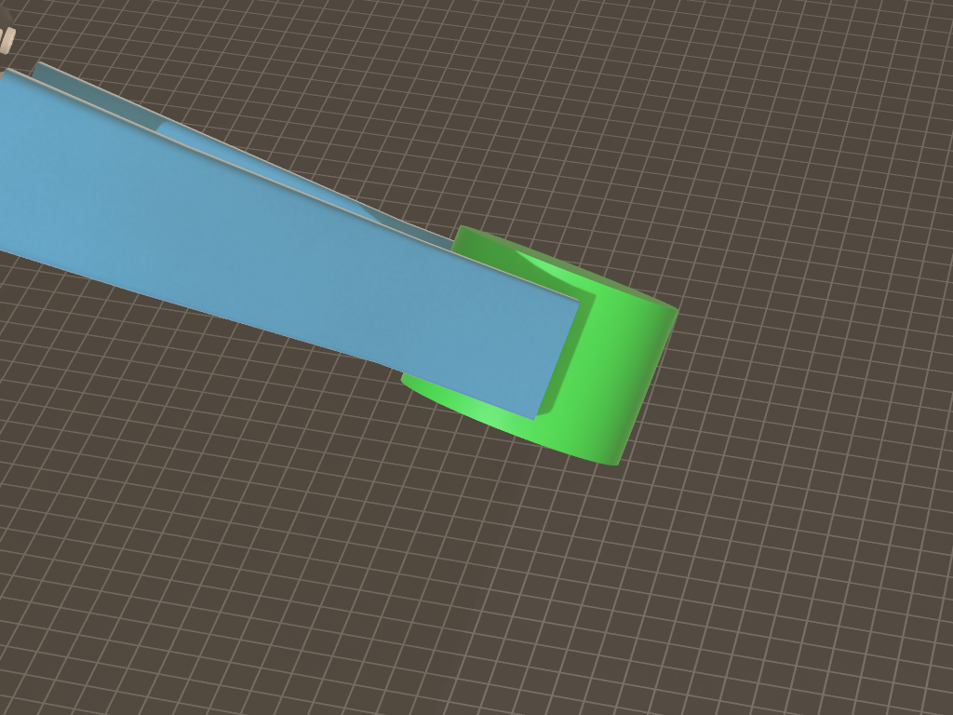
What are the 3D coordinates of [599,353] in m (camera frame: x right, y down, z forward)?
(0.022, -0.001, 0.503)

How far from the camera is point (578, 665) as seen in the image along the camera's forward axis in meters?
1.735

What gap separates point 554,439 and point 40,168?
0.104m

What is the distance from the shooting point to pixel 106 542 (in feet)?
5.987

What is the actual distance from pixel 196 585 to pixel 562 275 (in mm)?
1317

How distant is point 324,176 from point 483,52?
19.9 cm

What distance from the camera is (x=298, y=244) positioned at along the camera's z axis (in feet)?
1.570

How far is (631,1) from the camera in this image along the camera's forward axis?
229.6 centimetres

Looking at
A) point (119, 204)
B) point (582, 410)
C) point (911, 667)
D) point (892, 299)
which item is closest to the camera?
point (119, 204)

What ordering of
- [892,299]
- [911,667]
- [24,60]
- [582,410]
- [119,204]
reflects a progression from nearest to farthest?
[119,204]
[582,410]
[911,667]
[892,299]
[24,60]

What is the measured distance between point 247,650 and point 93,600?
4.25 inches

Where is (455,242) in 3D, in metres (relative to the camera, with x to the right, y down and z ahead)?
(-0.004, -0.021, 0.517)

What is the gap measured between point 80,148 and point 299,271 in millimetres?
43

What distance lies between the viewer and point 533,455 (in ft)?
6.172

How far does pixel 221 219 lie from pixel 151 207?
1.2cm

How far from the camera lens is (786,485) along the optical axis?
1855 millimetres

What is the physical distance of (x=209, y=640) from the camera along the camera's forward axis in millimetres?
1756

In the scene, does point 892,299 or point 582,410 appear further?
point 892,299

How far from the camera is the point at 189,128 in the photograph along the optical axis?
0.550m

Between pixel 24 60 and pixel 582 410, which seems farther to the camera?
pixel 24 60

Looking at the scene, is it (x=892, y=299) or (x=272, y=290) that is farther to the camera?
(x=892, y=299)

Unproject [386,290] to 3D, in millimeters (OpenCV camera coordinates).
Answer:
(-15, -11, 488)

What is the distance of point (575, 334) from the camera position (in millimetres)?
501
